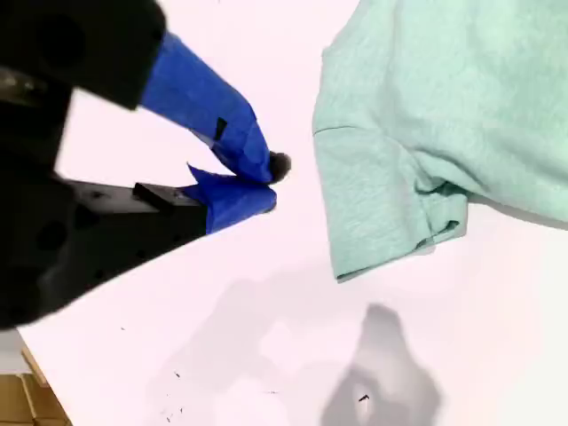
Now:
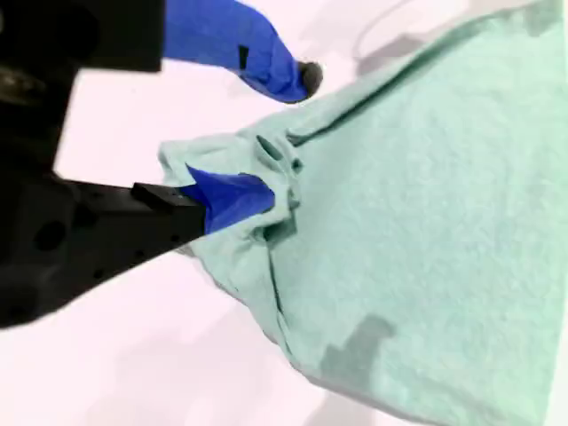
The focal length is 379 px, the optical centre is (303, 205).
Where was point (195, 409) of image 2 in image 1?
[388, 358]
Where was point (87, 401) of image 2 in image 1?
[246, 337]
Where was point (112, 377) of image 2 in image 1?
[270, 313]
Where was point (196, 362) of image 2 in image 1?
[378, 302]
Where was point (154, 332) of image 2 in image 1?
[314, 264]
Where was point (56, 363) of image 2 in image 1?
[203, 295]
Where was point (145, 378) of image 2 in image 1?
[311, 316]
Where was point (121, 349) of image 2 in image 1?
[275, 282]
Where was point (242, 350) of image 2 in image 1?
[449, 290]
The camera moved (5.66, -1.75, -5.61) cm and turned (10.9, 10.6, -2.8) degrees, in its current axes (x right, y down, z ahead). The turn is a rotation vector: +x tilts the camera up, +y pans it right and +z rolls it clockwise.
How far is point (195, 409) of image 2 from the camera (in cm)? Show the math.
In image 1: (388, 358)
Lens distortion: too large to triangulate
Depth ≈ 19.7 cm
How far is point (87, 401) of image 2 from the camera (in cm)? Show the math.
In image 1: (246, 337)
Lens distortion: too large to triangulate
Depth ≈ 22.6 cm
